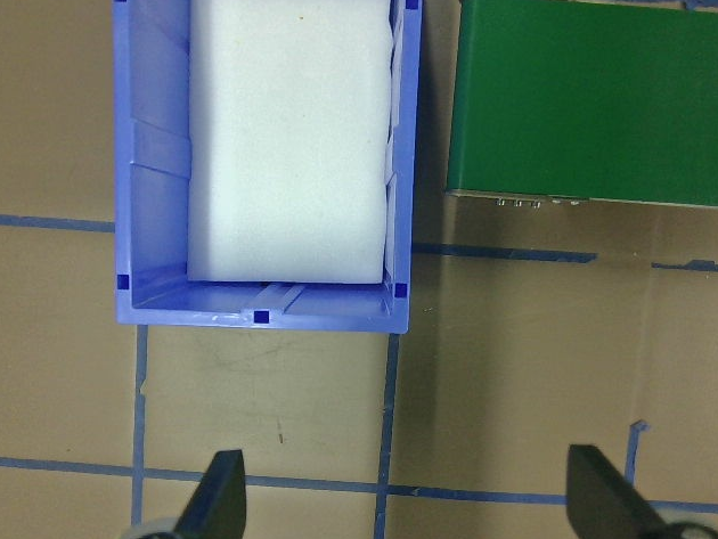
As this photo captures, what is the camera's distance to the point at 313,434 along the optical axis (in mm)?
509

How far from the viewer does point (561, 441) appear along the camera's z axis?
503 mm

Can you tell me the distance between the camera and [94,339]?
0.506 m

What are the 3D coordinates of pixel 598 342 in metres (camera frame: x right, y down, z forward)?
(0.225, 0.069, 0.493)

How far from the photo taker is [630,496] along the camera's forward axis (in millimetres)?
115

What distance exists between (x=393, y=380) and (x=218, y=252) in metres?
0.201

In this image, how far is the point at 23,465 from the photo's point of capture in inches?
20.47

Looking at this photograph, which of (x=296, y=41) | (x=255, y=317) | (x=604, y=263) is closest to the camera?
(x=255, y=317)

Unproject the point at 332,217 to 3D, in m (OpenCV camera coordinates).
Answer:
(-0.023, -0.045, 0.455)

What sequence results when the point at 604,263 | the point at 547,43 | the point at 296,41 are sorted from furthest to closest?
the point at 604,263 > the point at 296,41 > the point at 547,43

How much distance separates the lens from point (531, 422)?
1.648 ft

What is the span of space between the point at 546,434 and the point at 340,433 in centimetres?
19.8

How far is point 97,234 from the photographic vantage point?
496 mm

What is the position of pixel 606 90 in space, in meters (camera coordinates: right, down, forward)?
(0.191, -0.138, 0.406)

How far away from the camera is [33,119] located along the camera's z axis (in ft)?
1.598

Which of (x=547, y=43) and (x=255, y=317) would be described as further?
(x=547, y=43)

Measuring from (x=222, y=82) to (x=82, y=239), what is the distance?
0.201 metres

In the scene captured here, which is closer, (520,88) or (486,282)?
(520,88)

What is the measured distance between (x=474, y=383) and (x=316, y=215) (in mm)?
218

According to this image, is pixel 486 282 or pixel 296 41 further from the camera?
pixel 486 282

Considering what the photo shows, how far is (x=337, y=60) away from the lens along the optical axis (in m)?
0.444

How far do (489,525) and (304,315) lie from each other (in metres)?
0.314

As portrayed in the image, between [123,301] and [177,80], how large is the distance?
0.611ft
